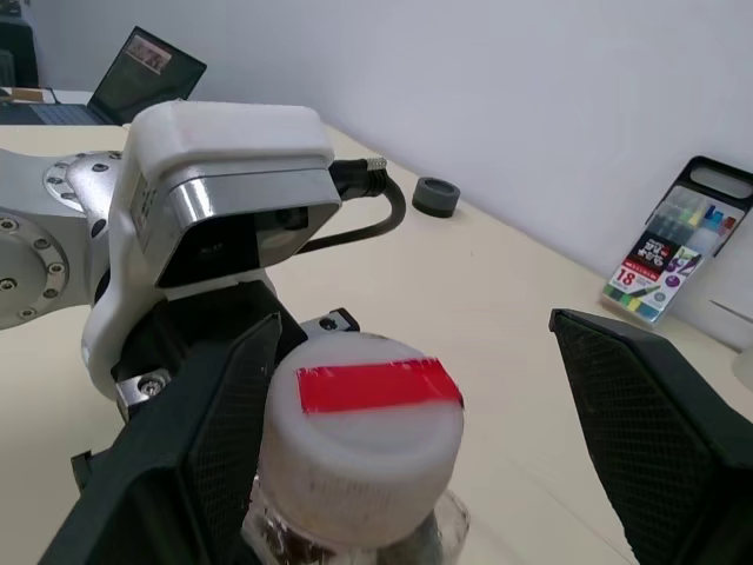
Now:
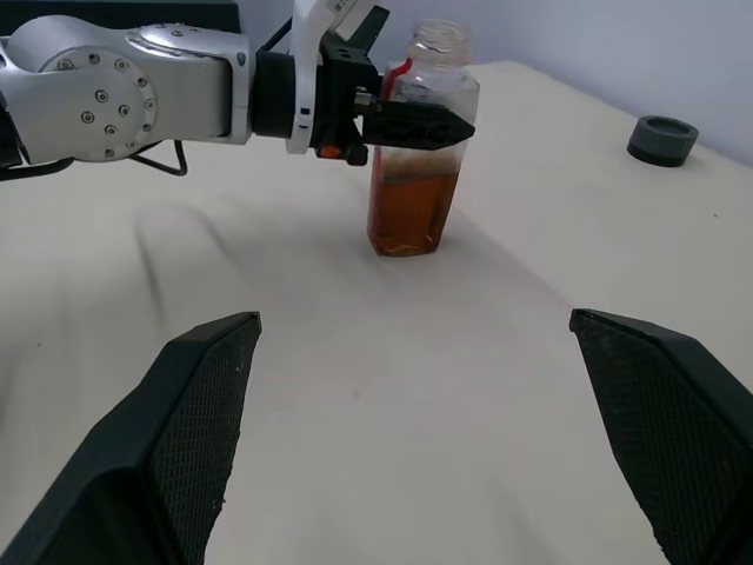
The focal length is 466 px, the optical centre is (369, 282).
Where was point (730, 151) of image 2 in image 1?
[484, 206]
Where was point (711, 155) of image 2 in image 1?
[470, 208]
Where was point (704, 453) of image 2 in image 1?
on the gripper
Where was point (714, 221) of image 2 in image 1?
[472, 260]
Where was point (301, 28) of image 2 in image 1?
moved
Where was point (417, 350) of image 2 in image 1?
hidden
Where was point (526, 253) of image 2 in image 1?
[330, 290]
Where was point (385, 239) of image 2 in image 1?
hidden
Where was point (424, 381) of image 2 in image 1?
hidden
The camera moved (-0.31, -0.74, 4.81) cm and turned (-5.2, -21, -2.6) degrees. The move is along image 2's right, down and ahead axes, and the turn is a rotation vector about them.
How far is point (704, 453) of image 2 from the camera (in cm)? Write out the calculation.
In image 1: it moves with the camera, so can't triangulate
Estimated depth ≈ 6.3 cm
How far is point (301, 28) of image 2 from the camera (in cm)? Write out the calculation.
In image 1: it moved, so can't triangulate
Estimated depth ≈ 25.7 cm
